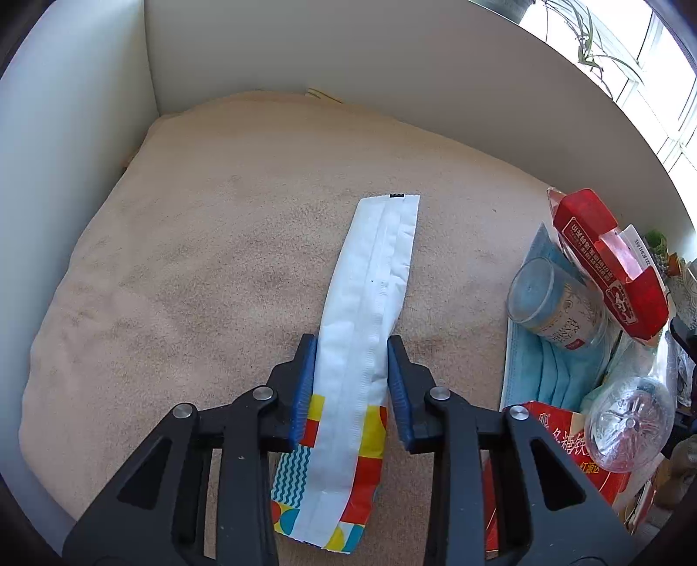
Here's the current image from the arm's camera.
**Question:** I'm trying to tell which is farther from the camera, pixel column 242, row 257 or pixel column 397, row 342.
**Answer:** pixel column 242, row 257

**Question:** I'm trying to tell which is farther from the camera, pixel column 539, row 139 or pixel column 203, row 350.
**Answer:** pixel column 539, row 139

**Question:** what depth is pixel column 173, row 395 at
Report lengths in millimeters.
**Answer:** 91 mm

